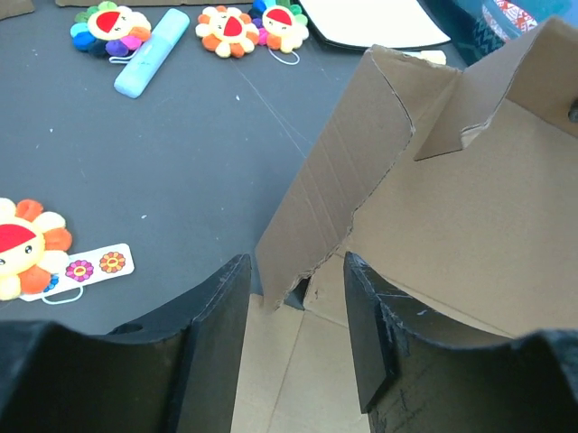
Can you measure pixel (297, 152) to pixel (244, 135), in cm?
5.5
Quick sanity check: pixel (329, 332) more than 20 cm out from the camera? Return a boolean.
True
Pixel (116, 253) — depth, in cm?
26.1
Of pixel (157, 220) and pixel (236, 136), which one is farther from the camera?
pixel (236, 136)
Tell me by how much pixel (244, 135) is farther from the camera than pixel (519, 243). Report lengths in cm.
9.2
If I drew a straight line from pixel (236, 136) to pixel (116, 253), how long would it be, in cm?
15.2
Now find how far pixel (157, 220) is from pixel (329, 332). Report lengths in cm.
16.4
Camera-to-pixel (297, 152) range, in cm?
35.6
